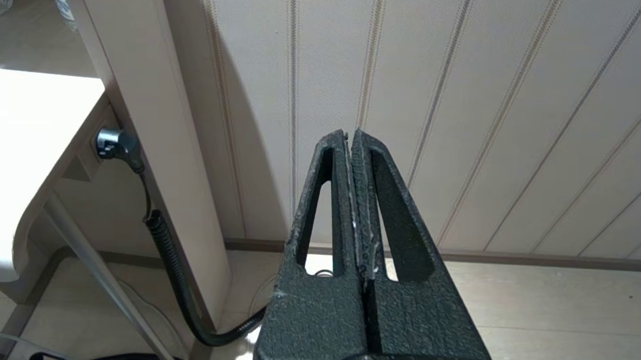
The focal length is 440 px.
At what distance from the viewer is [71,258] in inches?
45.07

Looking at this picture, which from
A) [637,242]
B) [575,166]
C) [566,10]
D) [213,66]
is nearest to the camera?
[566,10]

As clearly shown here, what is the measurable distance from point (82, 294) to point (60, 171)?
832 millimetres

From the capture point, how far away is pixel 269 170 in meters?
0.885

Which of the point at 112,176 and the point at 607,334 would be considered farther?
the point at 607,334

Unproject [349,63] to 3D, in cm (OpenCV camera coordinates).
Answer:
(4.5, -18.3, 68.0)

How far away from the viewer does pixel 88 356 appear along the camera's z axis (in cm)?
99.2

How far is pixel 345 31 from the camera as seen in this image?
63.9 cm

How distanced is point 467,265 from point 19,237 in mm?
1025

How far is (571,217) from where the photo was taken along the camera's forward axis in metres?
0.944

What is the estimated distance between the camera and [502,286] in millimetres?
1112

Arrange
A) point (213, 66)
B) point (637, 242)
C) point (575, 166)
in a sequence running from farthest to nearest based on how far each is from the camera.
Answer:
point (637, 242), point (575, 166), point (213, 66)

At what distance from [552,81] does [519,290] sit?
0.618 m

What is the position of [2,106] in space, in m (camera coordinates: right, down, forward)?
(-0.319, -0.073, 0.424)

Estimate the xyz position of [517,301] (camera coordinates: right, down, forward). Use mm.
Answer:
(482, 298, 1088)

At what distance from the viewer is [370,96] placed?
2.383ft

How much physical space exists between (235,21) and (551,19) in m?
0.450

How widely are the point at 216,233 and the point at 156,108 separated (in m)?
0.438

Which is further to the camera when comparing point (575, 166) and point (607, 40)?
point (575, 166)

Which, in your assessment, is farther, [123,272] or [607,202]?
[123,272]

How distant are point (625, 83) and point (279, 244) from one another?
2.577ft

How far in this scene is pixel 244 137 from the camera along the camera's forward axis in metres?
0.817

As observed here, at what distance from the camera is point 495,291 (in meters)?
1.101
